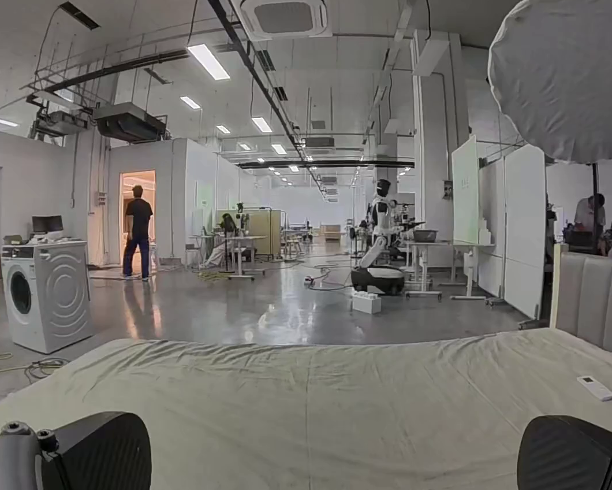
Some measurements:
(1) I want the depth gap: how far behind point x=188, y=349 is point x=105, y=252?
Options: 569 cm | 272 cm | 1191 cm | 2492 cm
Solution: 569 cm
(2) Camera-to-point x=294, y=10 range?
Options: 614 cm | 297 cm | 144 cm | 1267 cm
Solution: 297 cm
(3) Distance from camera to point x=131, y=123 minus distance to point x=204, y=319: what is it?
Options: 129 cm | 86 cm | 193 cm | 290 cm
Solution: 290 cm
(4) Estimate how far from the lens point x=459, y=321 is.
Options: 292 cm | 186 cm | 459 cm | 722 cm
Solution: 292 cm
